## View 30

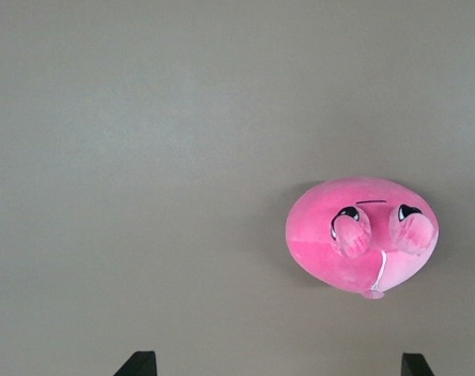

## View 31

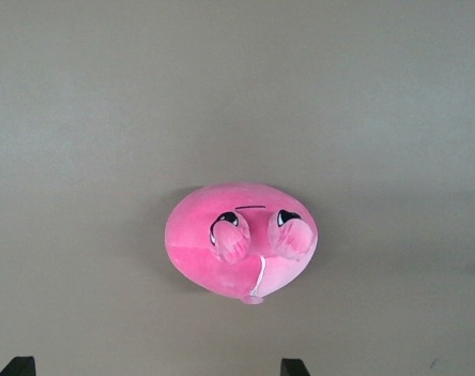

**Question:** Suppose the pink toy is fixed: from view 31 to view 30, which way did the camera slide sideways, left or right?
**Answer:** left

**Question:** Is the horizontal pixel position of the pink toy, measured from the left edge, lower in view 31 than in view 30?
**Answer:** yes

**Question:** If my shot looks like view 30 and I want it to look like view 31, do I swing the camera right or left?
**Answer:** right

